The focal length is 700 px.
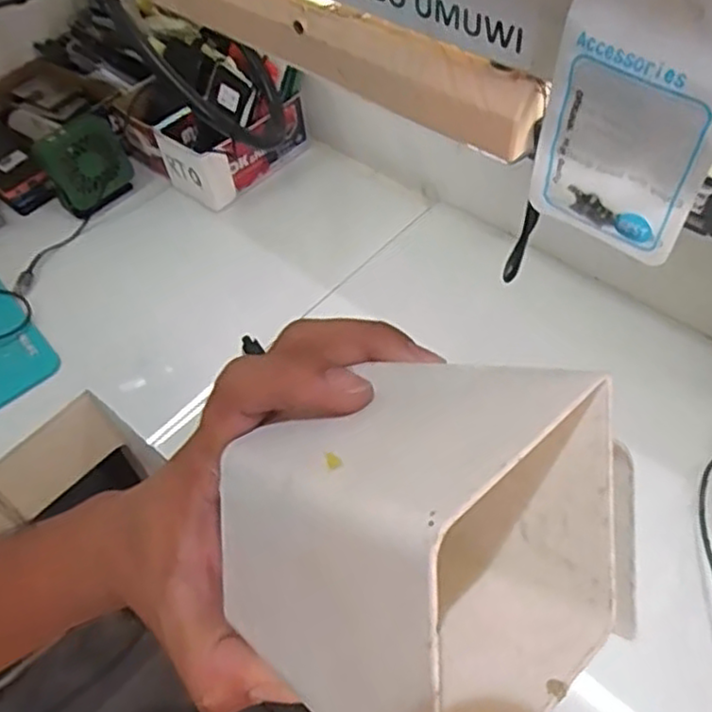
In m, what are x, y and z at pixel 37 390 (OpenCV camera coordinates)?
(-0.355, 0.037, 0.789)

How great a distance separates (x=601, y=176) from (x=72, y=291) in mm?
719

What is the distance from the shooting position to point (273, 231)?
927mm

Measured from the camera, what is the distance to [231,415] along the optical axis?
23.5 cm

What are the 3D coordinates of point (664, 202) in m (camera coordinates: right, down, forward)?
(0.144, -0.072, 0.321)

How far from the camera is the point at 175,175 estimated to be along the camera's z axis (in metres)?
0.94

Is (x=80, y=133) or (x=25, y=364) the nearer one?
(x=25, y=364)

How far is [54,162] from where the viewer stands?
900 mm

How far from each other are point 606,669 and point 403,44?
0.59 meters

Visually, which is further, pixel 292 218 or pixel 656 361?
pixel 292 218

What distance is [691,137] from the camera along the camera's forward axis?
28.4cm

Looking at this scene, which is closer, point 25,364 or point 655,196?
point 655,196

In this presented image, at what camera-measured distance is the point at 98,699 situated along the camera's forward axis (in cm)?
131.6

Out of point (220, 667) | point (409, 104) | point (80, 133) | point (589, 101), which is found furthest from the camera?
point (80, 133)

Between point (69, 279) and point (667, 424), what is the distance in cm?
73.7

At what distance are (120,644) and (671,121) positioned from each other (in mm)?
1382

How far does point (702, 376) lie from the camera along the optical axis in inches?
30.01

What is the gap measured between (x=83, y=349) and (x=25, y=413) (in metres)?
0.09

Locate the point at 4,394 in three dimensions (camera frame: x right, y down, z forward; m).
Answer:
(-0.388, 0.041, 0.785)

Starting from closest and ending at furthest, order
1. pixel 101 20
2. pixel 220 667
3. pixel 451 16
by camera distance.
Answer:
pixel 220 667, pixel 451 16, pixel 101 20

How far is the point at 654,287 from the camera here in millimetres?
798

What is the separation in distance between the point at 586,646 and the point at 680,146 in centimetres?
22.2

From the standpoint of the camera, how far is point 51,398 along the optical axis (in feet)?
2.61
